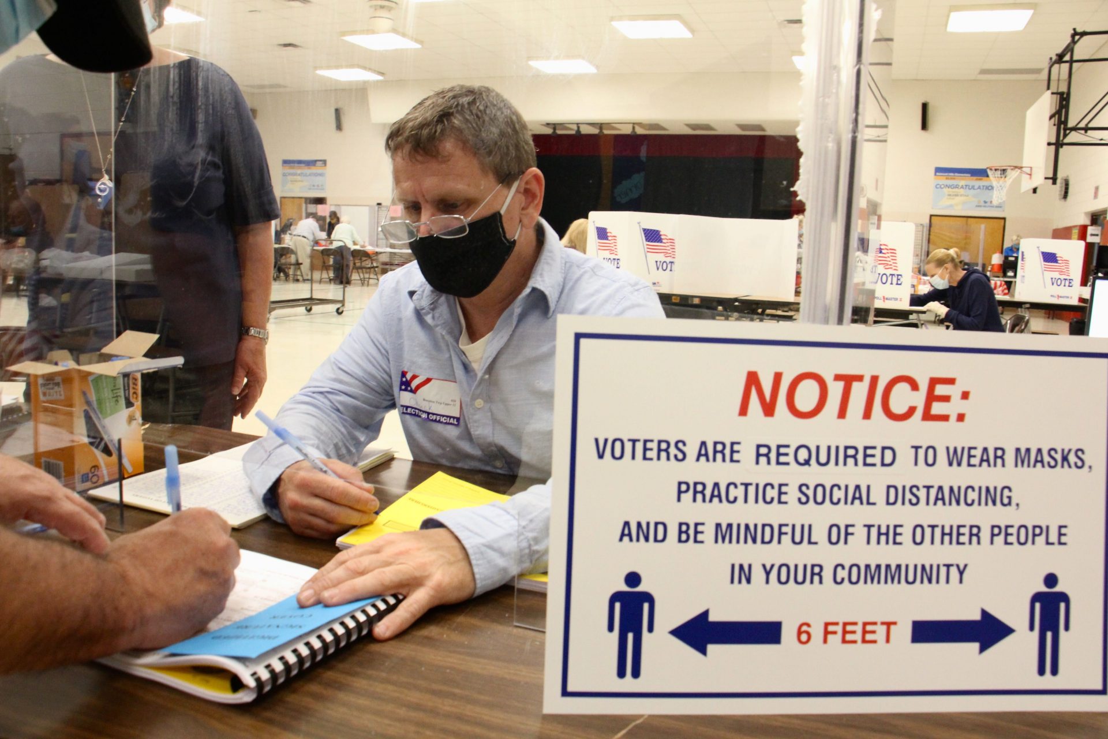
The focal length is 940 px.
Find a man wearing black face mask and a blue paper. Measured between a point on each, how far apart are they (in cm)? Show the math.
Man wearing black face mask: at (444, 365), depth ≈ 120.2 cm
Blue paper: at (265, 629), depth ≈ 72.2 cm
Difference in the image plane ≈ 22.0 cm
Depth difference = 120.2 - 72.2 = 48.0 cm
Total distance = √(difference in the image plane² + depth difference²) = √(22.0² + 48.0²) = 52.8 cm
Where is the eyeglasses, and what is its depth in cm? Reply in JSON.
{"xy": [440, 221], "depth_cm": 113.5}
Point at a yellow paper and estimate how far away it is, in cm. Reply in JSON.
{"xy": [426, 507], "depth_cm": 97.5}
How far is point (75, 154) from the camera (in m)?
1.429
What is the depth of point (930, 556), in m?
0.640
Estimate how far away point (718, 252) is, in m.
1.300
